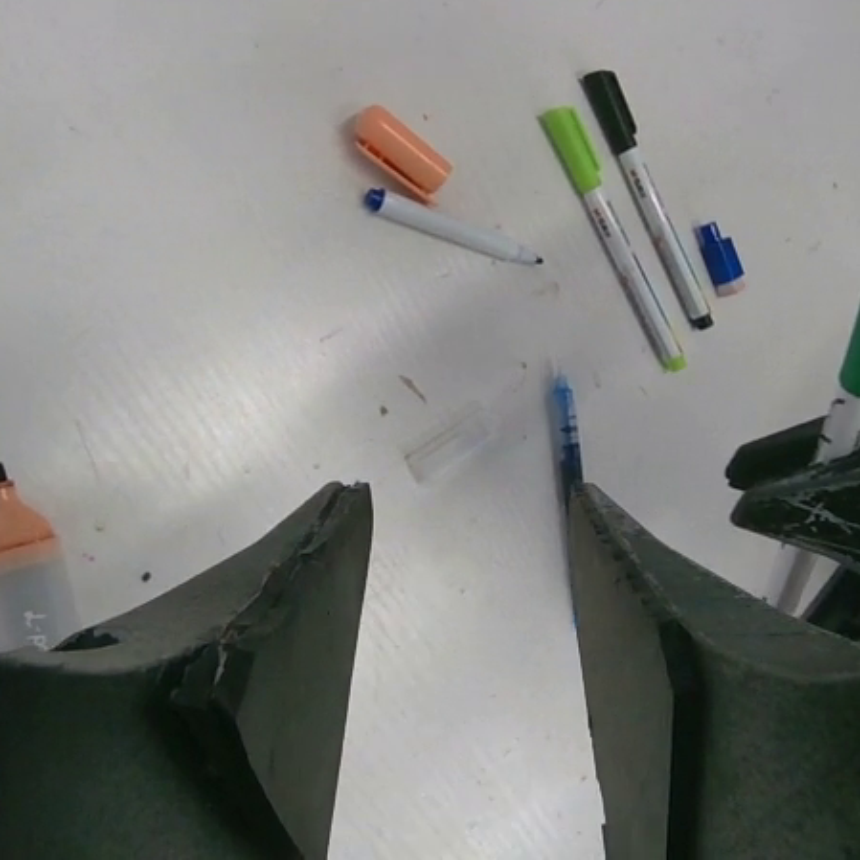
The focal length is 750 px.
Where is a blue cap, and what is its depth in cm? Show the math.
Pixel: (721, 257)
Edges: (708, 223), (733, 291)
Span in pixels = √((733 - 708)² + (291 - 223)²) = 72 px
Real span ≈ 3.9 cm
Distance = focal length · real span / span in pixels = 750 · 3.9 / 72 = 40.6 cm
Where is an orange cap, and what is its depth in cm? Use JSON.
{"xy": [399, 152], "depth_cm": 29.2}
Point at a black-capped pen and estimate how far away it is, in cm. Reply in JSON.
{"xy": [648, 190], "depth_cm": 37.5}
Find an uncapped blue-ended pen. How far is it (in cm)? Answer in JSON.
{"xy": [447, 228], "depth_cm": 31.5}
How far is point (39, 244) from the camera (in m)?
0.241
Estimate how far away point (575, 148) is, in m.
0.352
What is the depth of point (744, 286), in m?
0.403
